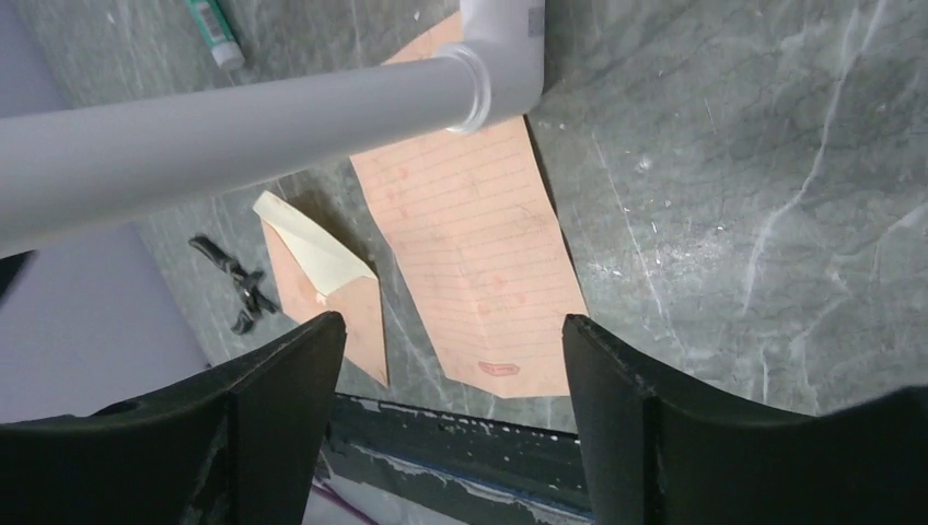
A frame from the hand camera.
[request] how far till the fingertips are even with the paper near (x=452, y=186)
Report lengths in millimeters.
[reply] 120 mm or so.
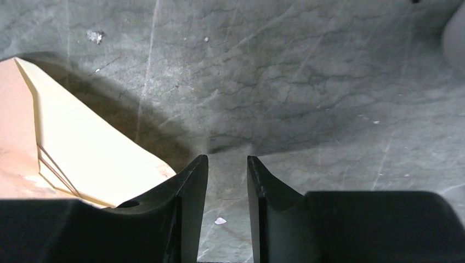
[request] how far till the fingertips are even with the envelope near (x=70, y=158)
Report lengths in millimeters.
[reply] 8 mm or so.
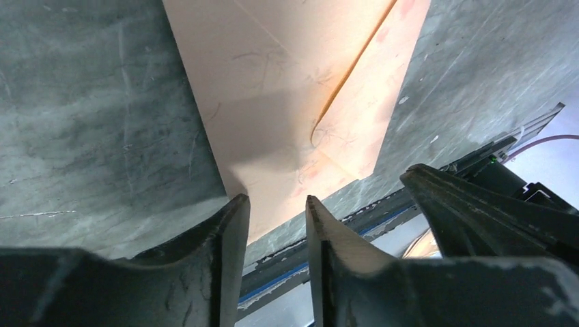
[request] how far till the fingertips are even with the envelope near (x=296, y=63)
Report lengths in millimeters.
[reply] 22 mm or so.
